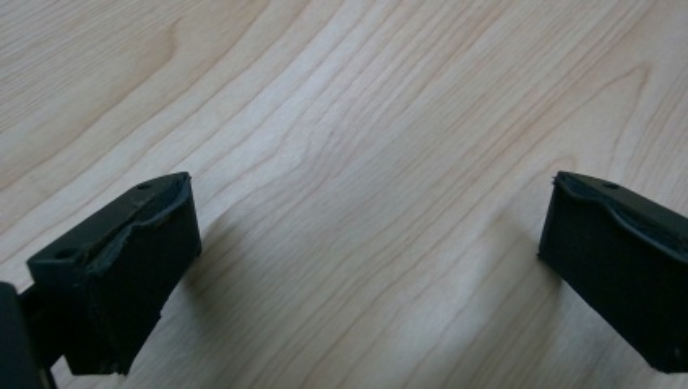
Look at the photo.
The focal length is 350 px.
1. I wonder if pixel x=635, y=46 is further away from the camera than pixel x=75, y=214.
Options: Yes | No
Yes
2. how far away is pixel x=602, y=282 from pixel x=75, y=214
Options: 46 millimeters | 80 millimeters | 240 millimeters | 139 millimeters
139 millimeters
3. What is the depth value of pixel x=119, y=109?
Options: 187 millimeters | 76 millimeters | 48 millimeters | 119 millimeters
119 millimeters
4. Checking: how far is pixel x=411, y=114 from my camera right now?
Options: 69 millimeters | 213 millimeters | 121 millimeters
121 millimeters
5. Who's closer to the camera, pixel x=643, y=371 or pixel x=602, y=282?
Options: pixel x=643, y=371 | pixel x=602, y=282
pixel x=602, y=282
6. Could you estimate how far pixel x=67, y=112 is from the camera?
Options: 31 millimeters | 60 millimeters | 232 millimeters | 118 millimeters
118 millimeters
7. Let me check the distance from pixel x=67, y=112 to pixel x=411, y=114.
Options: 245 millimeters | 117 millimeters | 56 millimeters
117 millimeters
